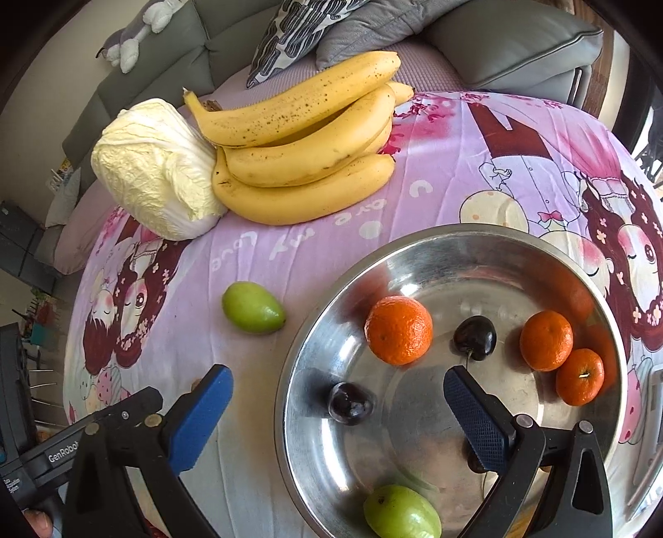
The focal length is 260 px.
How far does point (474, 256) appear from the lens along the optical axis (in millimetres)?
150

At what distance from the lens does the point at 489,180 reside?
181 millimetres

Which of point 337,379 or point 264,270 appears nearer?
point 337,379

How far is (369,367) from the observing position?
0.163 meters

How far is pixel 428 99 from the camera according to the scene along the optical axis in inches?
9.65

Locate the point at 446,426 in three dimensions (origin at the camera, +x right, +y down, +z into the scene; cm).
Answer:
(7.0, 8.6, 13.5)

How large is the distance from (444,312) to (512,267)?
58mm

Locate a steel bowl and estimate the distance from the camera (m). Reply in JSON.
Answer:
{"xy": [419, 251], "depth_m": 0.152}

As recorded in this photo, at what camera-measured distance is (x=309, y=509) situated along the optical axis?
0.365ft

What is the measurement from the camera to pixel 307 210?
211 millimetres

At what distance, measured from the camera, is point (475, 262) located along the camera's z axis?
152 mm

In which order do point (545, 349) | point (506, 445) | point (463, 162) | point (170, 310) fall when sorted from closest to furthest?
point (506, 445), point (545, 349), point (463, 162), point (170, 310)

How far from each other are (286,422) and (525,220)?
0.226 metres

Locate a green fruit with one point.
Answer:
(402, 512)

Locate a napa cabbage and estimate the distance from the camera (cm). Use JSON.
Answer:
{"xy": [154, 169], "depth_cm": 14.9}

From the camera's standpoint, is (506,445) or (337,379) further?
(337,379)

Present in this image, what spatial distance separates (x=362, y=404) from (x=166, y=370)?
208 mm

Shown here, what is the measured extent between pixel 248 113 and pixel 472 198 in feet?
0.633

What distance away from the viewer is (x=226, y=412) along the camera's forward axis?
0.181 metres

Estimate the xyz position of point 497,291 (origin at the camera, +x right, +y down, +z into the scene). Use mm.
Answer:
(111, 0, 151)
